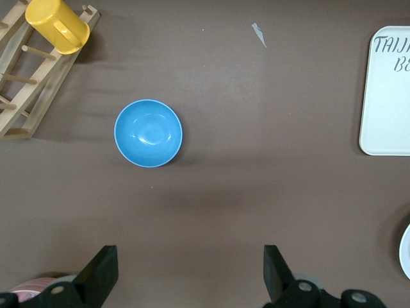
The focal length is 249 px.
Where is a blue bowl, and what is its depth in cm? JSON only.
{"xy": [148, 133], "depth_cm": 52.9}
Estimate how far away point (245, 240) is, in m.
0.584
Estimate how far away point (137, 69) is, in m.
0.519
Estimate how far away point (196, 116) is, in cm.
53.6
